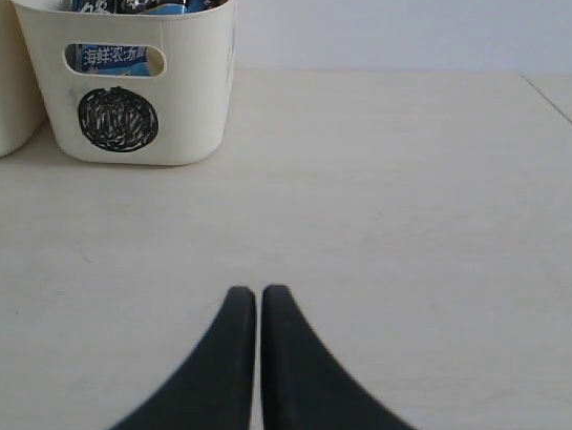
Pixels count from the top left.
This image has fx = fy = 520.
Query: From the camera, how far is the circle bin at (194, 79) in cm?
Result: 42.1 cm.
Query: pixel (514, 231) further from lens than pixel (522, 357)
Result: Yes.
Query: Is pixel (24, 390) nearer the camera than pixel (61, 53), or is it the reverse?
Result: Pixel (24, 390).
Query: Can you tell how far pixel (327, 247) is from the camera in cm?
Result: 39.9 cm.
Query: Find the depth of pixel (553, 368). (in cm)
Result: 32.7 cm.
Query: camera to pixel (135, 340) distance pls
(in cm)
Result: 32.5 cm.
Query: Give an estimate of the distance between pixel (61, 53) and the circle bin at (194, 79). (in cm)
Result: 10.4 cm.
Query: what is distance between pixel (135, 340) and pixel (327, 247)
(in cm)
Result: 15.5 cm.
